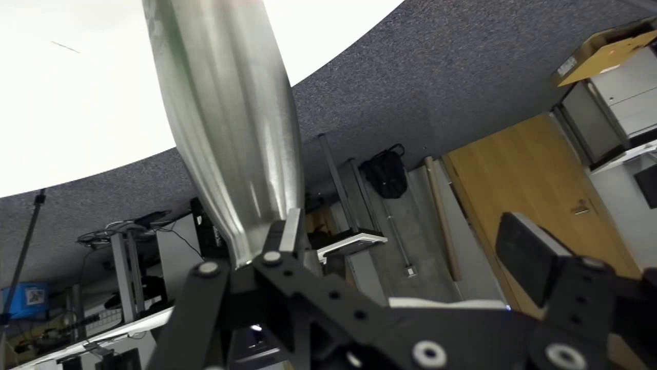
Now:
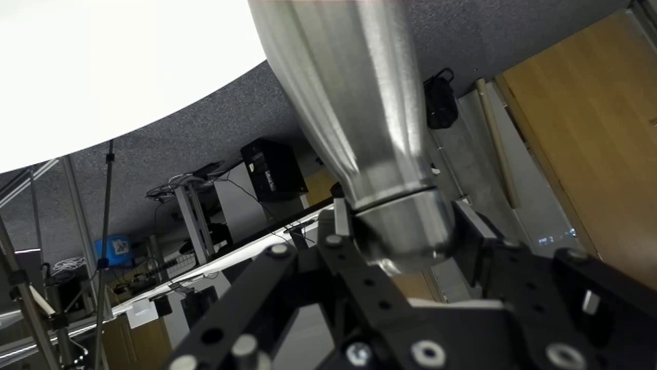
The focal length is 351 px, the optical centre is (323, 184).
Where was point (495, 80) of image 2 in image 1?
[442, 159]
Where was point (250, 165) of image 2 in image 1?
[198, 218]
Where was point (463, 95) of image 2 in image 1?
[412, 169]
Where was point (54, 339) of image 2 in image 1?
out of view
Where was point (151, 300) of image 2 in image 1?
[59, 362]
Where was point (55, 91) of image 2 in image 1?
out of view
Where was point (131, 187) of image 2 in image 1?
[61, 230]
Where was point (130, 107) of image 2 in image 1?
[63, 161]
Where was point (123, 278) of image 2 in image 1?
[30, 333]
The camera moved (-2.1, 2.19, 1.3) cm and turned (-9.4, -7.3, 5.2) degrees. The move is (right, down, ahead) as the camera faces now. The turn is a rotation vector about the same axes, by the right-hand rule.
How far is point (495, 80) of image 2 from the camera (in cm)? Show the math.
In image 1: (442, 159)
Lens distortion: small
Corrected for the turn = (442, 159) rotated by (9.4, 7.3, -5.2) degrees = (493, 83)
Disparity in y = 83 - 80 = 3 px, too small to triangulate
Depth ~ 330.7 cm
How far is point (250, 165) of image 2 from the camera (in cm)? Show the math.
In image 1: (198, 218)
Lens distortion: small
Corrected for the turn = (198, 218) rotated by (9.4, 7.3, -5.2) degrees = (248, 169)
Disparity in y = 169 - 165 = 4 px, too small to triangulate
Depth ~ 260.5 cm
